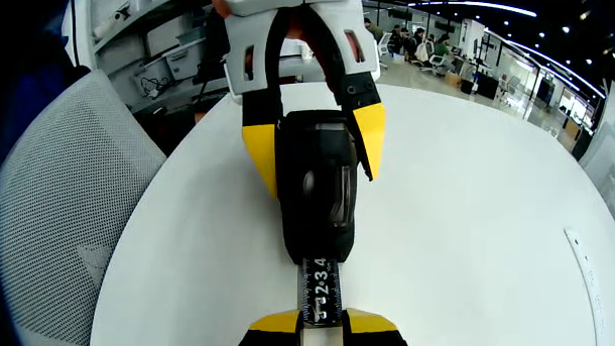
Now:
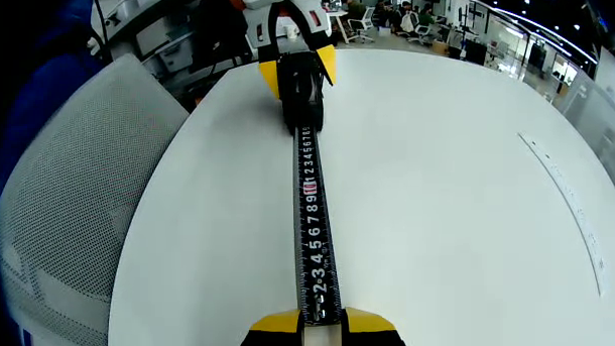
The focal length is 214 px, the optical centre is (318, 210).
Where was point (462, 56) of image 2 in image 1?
[473, 90]
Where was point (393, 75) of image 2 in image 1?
[433, 134]
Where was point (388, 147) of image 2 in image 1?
[436, 296]
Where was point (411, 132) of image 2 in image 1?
[465, 260]
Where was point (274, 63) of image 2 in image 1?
[273, 130]
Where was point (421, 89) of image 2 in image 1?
[469, 163]
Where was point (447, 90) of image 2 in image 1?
[494, 163]
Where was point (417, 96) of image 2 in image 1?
[467, 178]
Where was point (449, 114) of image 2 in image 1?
[503, 213]
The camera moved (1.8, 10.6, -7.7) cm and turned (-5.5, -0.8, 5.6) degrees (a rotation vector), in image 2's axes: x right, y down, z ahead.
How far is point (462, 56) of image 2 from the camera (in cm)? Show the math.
In image 1: (473, 90)
Lens distortion: too large to triangulate
Depth by eye ≈ 273.0 cm
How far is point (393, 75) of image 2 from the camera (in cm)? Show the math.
In image 1: (433, 134)
Lens distortion: too large to triangulate
Depth by eye ≈ 33.5 cm
